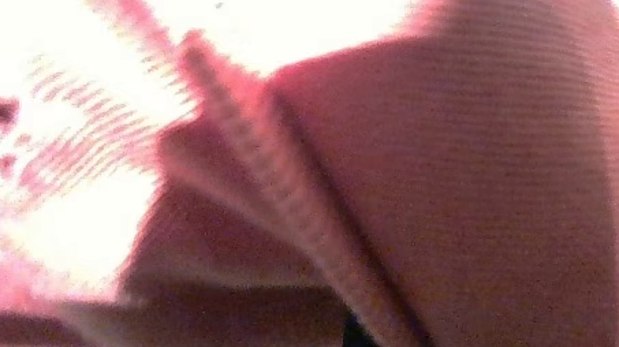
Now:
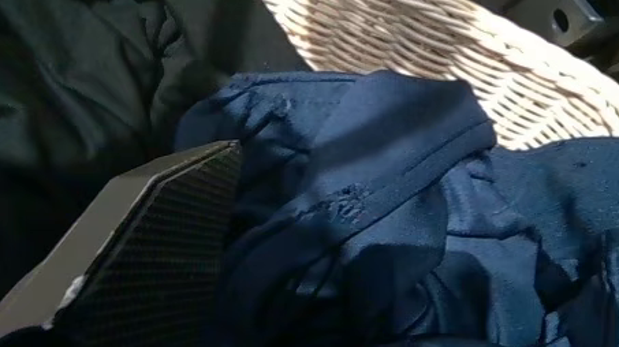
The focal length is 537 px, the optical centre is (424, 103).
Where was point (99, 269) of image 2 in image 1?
on the gripper
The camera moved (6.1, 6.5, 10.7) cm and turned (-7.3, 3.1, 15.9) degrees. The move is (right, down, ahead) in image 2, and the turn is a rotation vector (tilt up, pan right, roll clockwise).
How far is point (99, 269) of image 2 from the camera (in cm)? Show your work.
In image 1: it moves with the camera, so can't triangulate
Estimated depth ≈ 6.5 cm
